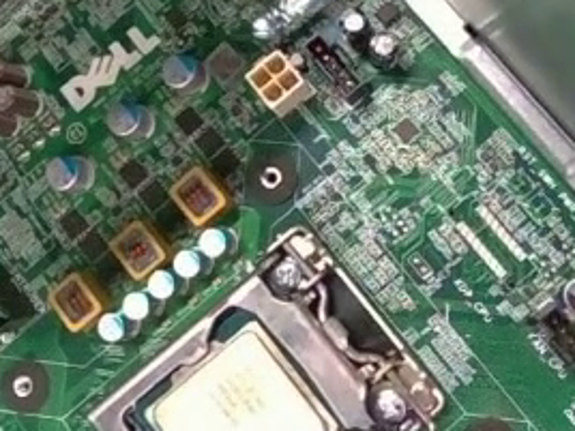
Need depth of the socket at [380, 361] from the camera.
18.1 centimetres.
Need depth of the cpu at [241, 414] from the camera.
18.4 centimetres.
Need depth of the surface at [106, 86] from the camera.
19.8 centimetres.
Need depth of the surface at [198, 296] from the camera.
19.0 centimetres.
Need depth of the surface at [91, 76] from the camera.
19.9 centimetres.
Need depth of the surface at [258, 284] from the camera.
18.6 centimetres.
